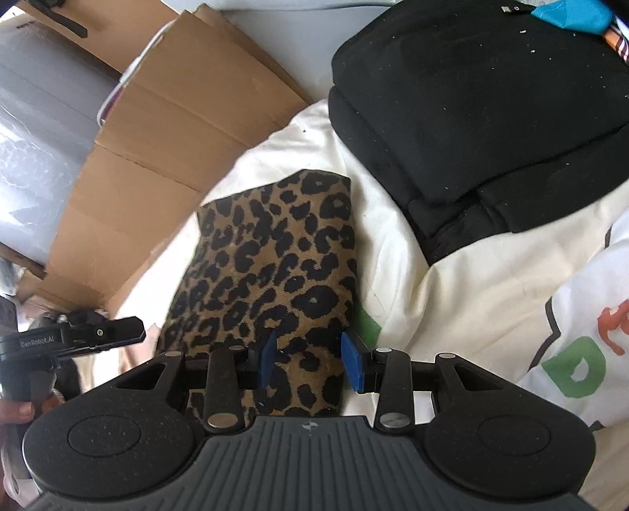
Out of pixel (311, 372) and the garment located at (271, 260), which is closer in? pixel (311, 372)
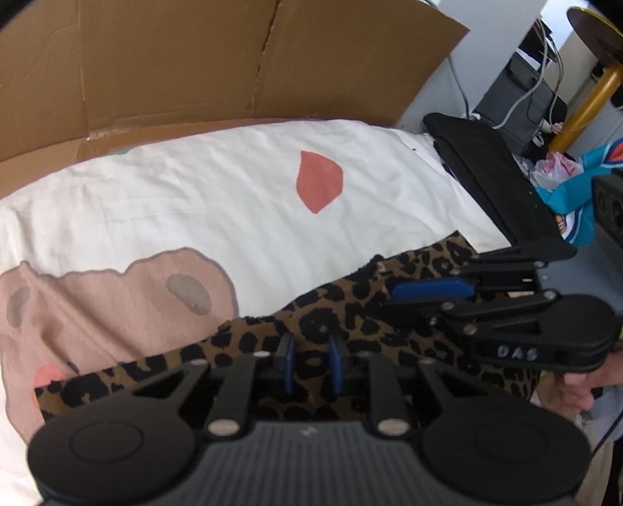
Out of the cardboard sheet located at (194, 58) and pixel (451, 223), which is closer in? cardboard sheet located at (194, 58)
